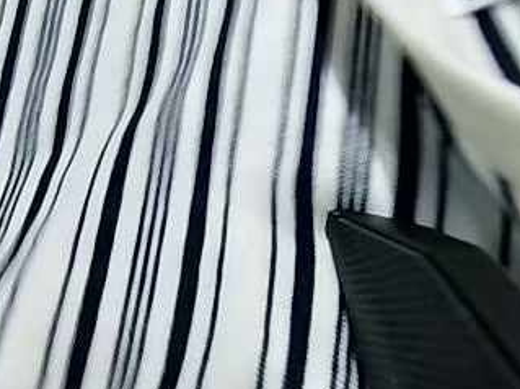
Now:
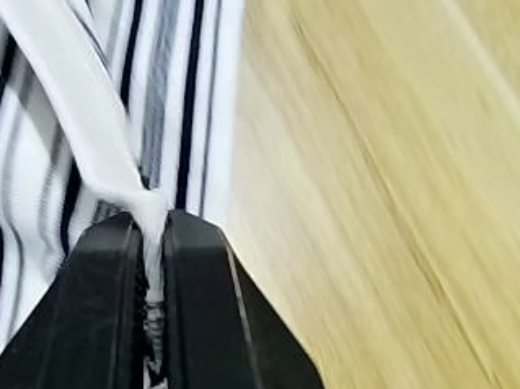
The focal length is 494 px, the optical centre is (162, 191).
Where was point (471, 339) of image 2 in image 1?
out of view
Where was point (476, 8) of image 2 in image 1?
out of view
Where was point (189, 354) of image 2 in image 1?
on the gripper
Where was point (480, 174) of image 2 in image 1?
out of view
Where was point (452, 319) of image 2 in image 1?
out of view
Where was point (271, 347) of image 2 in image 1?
on the gripper
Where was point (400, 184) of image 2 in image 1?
out of view
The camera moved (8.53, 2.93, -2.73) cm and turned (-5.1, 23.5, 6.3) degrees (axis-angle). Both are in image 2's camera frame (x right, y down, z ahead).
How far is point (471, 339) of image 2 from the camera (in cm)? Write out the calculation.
Same point in image 1: out of view, so can't triangulate
Depth by eye ≈ 12.6 cm
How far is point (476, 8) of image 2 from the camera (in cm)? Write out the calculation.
Same point in image 1: out of view, so can't triangulate
Depth by eye ≈ 15.0 cm
